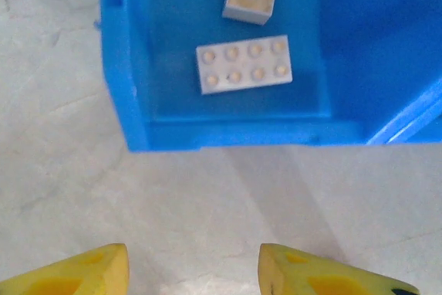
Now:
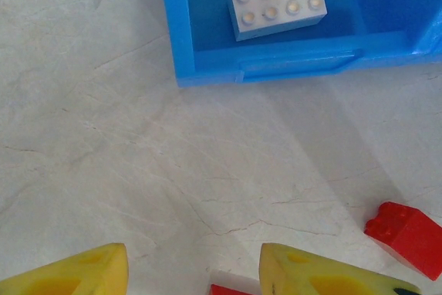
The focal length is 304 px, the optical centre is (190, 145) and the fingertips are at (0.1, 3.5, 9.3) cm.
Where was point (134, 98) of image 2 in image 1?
[91, 145]
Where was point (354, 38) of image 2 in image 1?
[313, 124]
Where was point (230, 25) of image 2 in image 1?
[195, 79]
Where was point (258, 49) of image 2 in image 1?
[217, 122]
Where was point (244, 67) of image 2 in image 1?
[201, 143]
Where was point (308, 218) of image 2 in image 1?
[255, 272]
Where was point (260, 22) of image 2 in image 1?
[223, 85]
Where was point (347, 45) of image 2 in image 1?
[305, 130]
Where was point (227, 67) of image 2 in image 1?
[183, 142]
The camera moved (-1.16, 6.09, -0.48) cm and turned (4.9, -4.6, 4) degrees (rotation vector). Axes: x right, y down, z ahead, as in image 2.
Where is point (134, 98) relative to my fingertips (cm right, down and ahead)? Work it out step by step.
Match in image 1: (91, 145)
Lens distortion: small
Corrected for the turn = (91, 145) rotated by (-4.9, 4.6, -4) degrees = (118, 177)
Shift in y = 177 - 98 = 79 px
Pixels from centre = 177 - 145 = 32 px
Depth = (focal length × move down - pixels from centre × move ahead) / shift = (304 × 6.09 - 32 × (-0.48)) / 79 = (1851.36 - (-15.36)) / 79 = 1866.72 / 79 = 23.6 cm
Right of the camera = (x - centre x) × depth / focal length = (134 - 190) × 23.6 / 304 = -4.3 cm
Down from the camera = (y - centre y) × depth / focal length = (98 - 145) × 23.6 / 304 = -3.6 cm
From the fingertips = (right, down, depth) - fingertips = (-4.3, -3.6, 23.6) - (0.1, 3.5, 9.3) = (-4.4, -7.1, 14.3) cm
Between the fingers? no
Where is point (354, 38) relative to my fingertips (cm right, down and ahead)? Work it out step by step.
Match in image 1: (313, 124)
Lens distortion: small
Corrected for the turn = (313, 124) rotated by (-4.9, 4.6, -4) degrees = (341, 140)
Shift in y = 140 - 38 = 102 px
Pixels from centre = 140 - 145 = -5 px
Depth = (focal length × move down - pixels from centre × move ahead) / shift = (304 × 6.09 - (-5) × (-0.48)) / 102 = (1851.36 - 2.4) / 102 = 1848.96 / 102 = 18.1 cm
Right of the camera = (x - centre x) × depth / focal length = (354 - 190) × 18.1 / 304 = 9.8 cm
Down from the camera = (y - centre y) × depth / focal length = (38 - 145) × 18.1 / 304 = -6.4 cm
From the fingertips = (right, down, depth) - fingertips = (9.8, -6.4, 18.1) - (0.1, 3.5, 9.3) = (9.7, -9.9, 8.8) cm
Between the fingers? no
